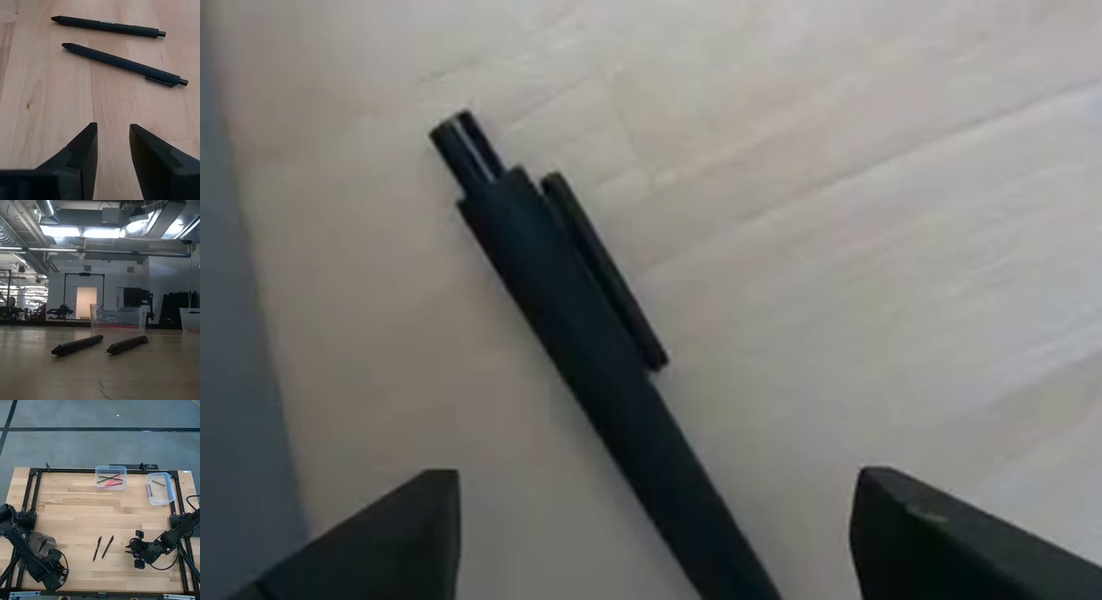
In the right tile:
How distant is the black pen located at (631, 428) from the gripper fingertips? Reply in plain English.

Right now, the black pen located at (631, 428) is 2.5 centimeters from the gripper tips.

